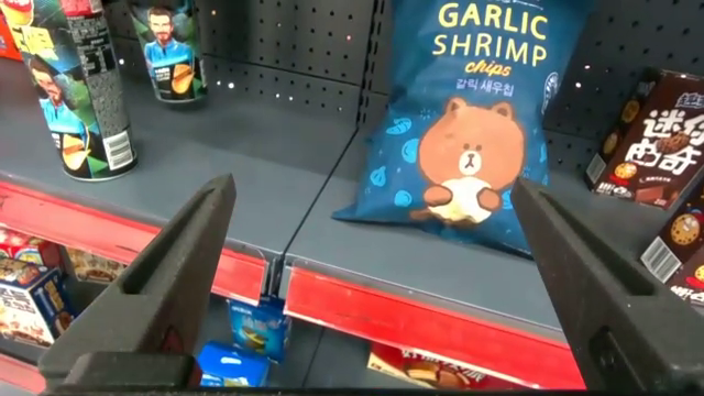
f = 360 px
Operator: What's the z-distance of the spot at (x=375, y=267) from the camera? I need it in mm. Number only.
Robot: 297
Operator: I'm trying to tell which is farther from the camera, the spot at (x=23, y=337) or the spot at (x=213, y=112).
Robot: spot at (x=23, y=337)
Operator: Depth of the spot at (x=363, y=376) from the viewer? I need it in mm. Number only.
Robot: 632
